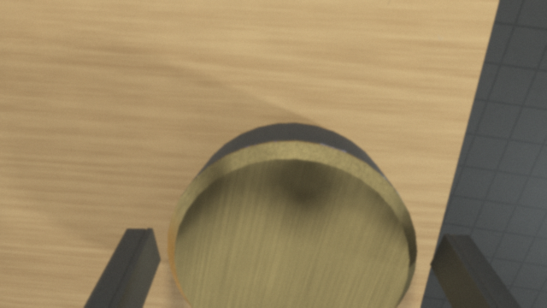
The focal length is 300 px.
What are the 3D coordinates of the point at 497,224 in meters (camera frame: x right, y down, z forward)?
(0.095, 0.030, 0.129)

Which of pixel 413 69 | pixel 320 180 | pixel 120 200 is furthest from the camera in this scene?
pixel 120 200

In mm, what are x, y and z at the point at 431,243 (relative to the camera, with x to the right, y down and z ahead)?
(69, 39, 133)

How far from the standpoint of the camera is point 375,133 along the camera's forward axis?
0.119m

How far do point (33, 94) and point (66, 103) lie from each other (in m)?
0.013

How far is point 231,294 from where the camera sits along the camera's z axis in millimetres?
104

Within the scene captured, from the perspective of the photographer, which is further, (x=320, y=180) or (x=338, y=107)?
(x=338, y=107)

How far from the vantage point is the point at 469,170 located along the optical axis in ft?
0.401

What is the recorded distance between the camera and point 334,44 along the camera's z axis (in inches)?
4.33

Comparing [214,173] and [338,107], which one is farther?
[338,107]

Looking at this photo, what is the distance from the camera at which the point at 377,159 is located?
12.3 cm

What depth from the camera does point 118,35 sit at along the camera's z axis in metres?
0.114

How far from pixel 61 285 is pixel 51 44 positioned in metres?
0.117

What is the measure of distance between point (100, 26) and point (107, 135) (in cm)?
4.3

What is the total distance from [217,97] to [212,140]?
1.8cm

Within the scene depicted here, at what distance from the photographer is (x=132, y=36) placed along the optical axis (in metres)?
0.113

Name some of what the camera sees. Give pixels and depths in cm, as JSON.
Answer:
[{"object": "can", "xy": [291, 226], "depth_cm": 9.5}]

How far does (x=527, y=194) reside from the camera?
12.4 cm
